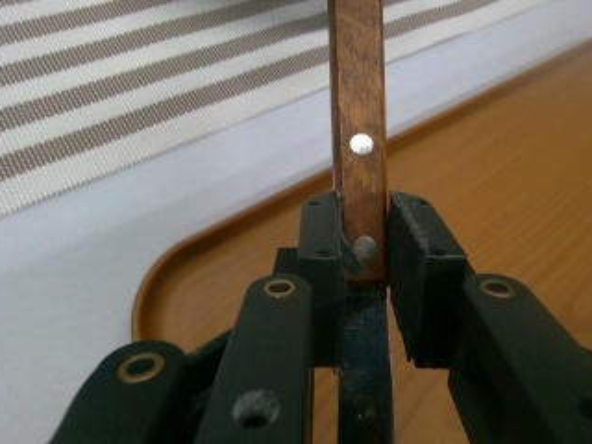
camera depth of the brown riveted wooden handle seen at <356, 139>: 3.8in
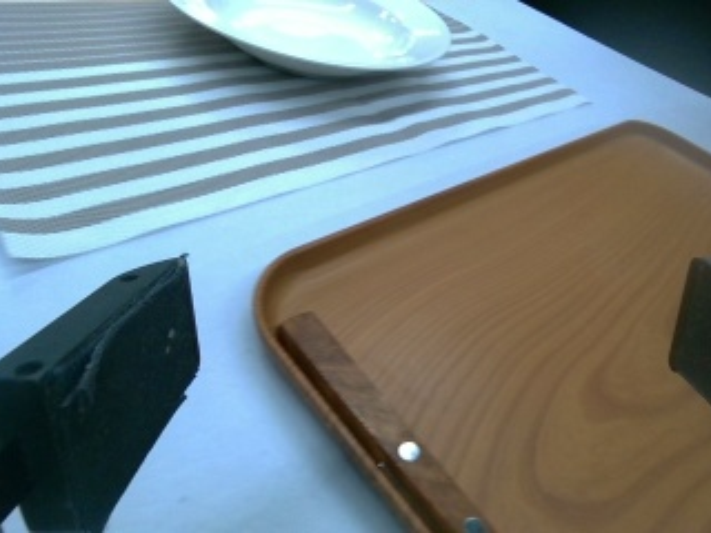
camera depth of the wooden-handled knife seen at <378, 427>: 5.9in
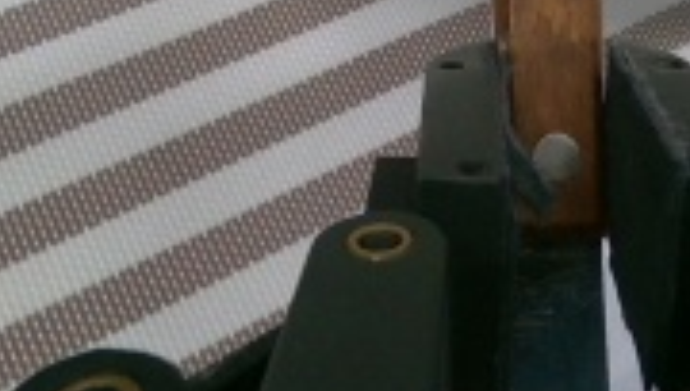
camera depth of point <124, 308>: 7.3in
